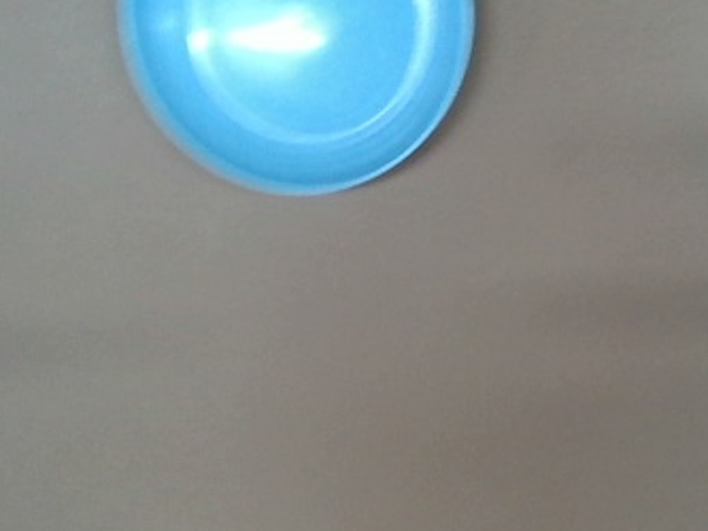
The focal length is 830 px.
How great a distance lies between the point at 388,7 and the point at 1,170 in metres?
0.266

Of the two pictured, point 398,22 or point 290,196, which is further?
point 290,196

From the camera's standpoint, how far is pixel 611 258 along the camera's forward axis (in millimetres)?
515

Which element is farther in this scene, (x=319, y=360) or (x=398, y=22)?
(x=319, y=360)

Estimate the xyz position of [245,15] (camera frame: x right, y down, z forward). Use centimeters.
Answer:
(-6.3, -14.8, 50.9)

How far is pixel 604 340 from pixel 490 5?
0.224 m

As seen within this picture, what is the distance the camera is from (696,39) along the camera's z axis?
0.481 metres

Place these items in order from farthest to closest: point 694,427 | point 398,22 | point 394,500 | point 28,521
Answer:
point 28,521, point 394,500, point 694,427, point 398,22

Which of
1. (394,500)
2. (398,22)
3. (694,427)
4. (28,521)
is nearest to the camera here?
(398,22)

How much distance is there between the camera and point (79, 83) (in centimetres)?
53.8

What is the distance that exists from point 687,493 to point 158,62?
1.456 ft

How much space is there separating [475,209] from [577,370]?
0.128 metres

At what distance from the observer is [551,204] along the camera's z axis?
51.3cm

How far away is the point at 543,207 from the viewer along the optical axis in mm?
514

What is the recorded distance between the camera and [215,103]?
52.0 centimetres

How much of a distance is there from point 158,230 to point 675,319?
0.340 m

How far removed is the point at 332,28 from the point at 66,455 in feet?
1.121

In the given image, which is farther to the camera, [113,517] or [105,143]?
[113,517]

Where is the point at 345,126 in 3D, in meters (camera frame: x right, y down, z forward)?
(-0.004, -0.085, 0.513)

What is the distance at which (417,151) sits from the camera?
1.699ft

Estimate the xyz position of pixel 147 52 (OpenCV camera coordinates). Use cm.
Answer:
(-11.8, -12.4, 50.6)

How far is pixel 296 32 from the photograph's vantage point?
50.8 centimetres

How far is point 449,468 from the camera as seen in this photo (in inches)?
22.05
